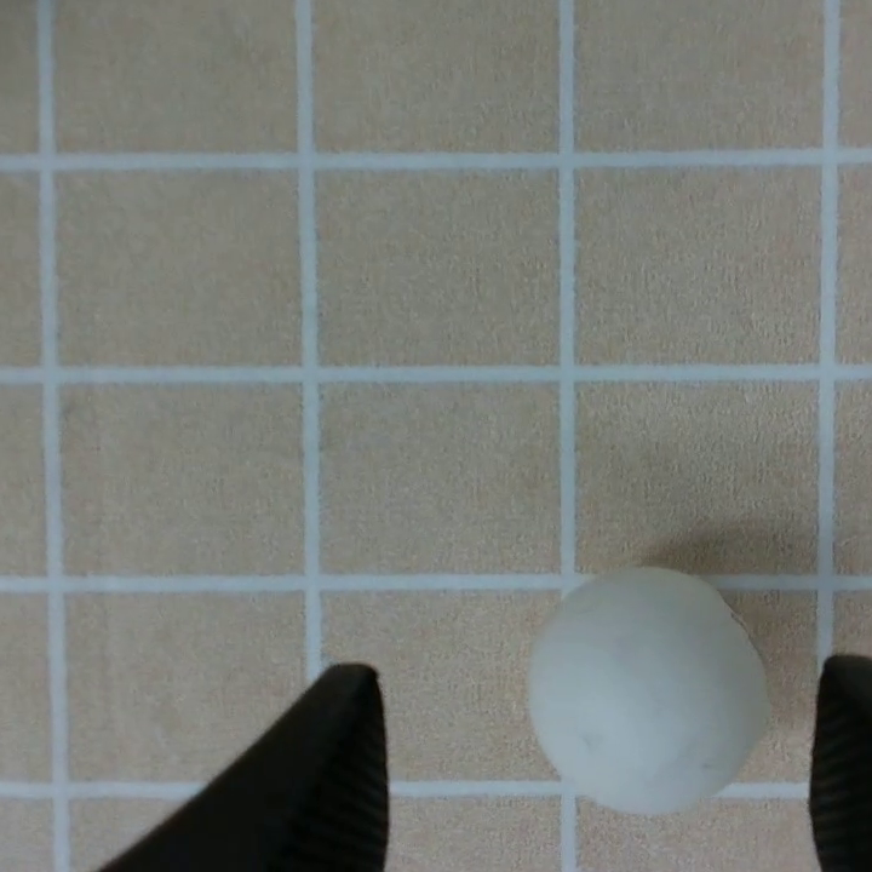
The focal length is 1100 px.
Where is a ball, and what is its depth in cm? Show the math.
Pixel: (648, 692)
Endpoints: (592, 581), (697, 802)
Span in the image = √((697 − 592)² + (802 − 581)²) = 245 px
Physical span ≈ 3.9 cm
Distance from the camera = focal length × physical span ÷ span in the image = 1100 × 3.9 ÷ 245 = 17.5 cm
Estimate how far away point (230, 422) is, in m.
0.209
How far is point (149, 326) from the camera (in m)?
0.208
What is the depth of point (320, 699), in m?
0.104
